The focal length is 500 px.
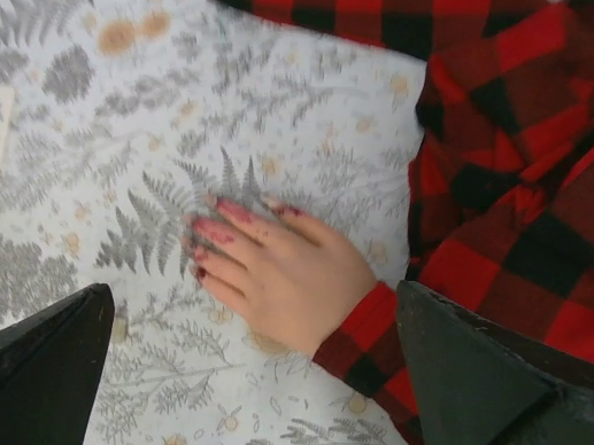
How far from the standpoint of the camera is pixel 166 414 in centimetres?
35.5

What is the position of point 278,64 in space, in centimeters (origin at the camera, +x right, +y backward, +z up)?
(-1.6, -41.8, 13.2)

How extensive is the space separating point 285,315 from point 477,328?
22.1 centimetres

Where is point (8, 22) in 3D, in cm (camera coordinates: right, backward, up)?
(-30.8, -50.6, 21.5)

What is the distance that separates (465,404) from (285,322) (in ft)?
0.727

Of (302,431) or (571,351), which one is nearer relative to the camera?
(571,351)

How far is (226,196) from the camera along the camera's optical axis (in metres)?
0.393

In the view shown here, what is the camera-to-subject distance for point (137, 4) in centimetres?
47.2

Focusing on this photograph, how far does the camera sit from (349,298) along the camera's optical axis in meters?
0.311

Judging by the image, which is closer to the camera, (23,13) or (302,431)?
(302,431)

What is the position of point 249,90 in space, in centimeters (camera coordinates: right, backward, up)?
(-4.0, -41.6, 11.1)

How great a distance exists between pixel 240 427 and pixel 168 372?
6.8cm

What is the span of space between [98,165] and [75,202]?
38mm

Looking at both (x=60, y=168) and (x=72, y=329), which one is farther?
(x=60, y=168)

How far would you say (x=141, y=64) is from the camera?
0.450 metres

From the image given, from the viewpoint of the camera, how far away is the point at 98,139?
1.434 feet

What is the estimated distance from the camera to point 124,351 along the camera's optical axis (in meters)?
0.376

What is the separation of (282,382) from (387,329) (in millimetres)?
101

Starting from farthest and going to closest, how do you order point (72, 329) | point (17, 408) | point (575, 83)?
point (575, 83) → point (72, 329) → point (17, 408)

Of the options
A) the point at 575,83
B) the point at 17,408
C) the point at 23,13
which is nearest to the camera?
the point at 17,408

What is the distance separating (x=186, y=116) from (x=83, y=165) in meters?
0.105

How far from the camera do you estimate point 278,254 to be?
33.1cm

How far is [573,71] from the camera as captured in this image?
315mm
